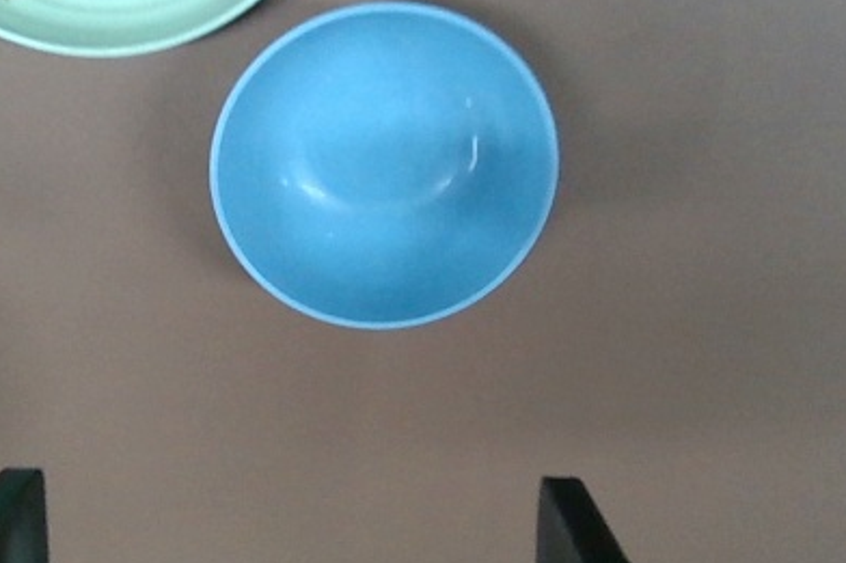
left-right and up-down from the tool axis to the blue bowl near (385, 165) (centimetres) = 2.7 to the right, 6.2 up
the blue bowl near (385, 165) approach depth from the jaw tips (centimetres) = 21.4
